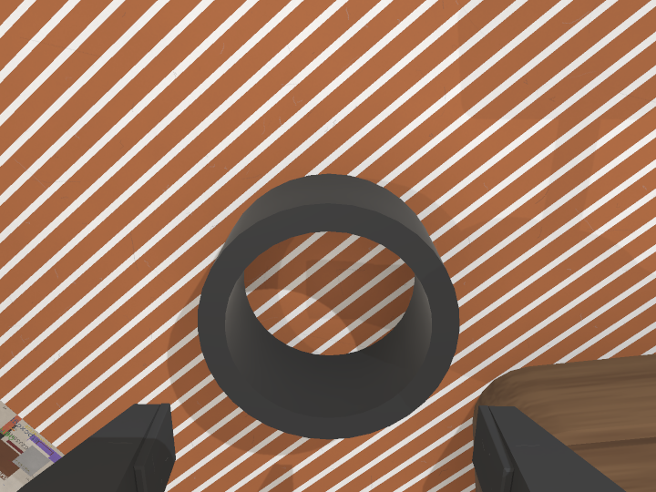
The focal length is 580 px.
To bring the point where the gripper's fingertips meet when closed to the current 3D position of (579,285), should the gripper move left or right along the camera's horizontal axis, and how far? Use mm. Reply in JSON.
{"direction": "right", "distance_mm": 113}

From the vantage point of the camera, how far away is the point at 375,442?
28.6 cm

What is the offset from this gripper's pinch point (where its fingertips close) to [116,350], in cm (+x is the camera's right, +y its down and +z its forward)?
(-9.8, 0.3, 12.8)

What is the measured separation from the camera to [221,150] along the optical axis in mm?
240

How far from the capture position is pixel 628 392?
0.24m

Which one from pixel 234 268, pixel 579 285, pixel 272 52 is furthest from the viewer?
pixel 579 285

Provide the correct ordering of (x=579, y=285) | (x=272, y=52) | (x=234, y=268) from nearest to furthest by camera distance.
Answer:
(x=234, y=268), (x=272, y=52), (x=579, y=285)

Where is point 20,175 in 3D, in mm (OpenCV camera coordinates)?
(-129, -30, 244)

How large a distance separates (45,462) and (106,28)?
1.27m

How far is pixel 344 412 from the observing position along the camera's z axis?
228 mm

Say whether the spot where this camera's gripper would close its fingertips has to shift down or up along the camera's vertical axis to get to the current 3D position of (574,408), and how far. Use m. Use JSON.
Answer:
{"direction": "down", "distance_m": 0.021}

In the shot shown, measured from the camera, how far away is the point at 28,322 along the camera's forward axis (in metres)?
0.27

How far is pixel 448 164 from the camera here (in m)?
0.24

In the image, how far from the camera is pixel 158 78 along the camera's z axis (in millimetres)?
230

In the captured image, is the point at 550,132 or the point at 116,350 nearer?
the point at 550,132

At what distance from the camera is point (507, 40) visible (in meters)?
0.23

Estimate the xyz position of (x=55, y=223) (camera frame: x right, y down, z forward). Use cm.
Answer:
(-11.8, -1.0, 25.1)

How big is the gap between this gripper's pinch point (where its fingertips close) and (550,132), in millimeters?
160

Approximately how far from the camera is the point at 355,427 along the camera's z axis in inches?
8.92

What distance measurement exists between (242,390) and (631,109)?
190mm

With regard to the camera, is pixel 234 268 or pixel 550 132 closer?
pixel 234 268

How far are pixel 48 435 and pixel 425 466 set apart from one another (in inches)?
7.40

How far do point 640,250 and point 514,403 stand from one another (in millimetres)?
86

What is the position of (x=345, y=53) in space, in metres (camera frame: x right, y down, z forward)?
(0.007, -0.075, 0.227)

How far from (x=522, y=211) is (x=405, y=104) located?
68mm

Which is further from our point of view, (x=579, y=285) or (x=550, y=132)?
(x=579, y=285)

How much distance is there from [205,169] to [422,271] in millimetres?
101
